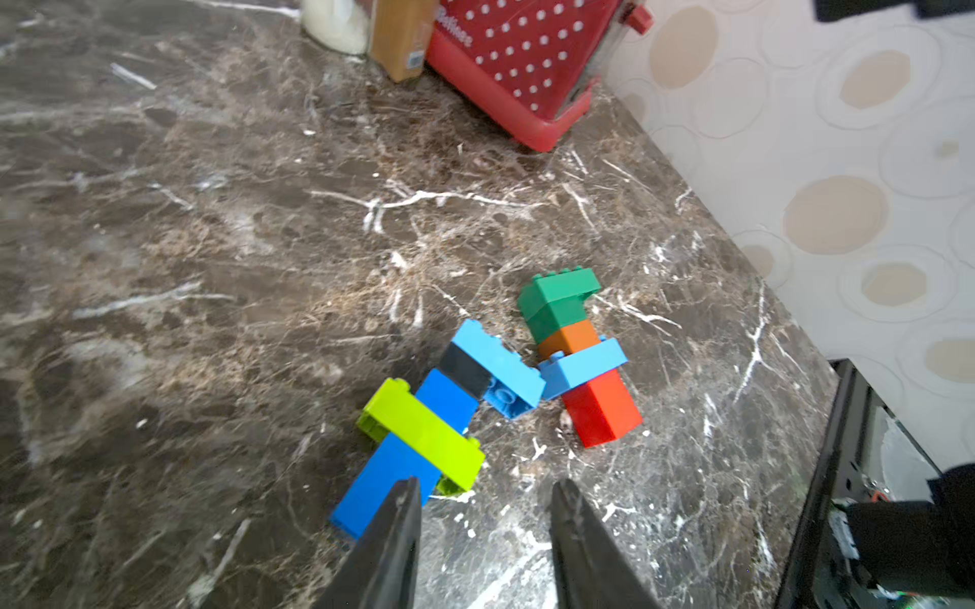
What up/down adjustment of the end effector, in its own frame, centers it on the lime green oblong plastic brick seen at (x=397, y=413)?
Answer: 3 centimeters down
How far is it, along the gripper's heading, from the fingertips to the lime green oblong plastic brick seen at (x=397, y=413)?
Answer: About 7 centimeters
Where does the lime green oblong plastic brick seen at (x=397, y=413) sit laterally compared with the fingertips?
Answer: 4 centimeters to the left
